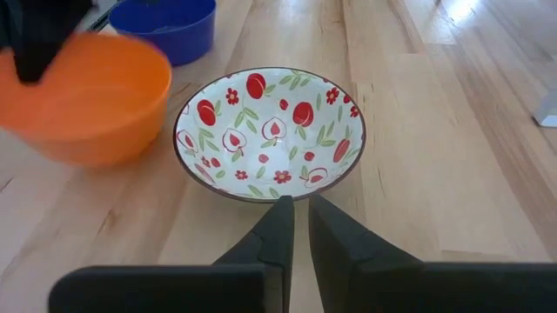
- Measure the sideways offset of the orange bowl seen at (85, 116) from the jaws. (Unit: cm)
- left 18 centimeters
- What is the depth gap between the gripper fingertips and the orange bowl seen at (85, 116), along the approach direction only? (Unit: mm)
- about 149 millimeters
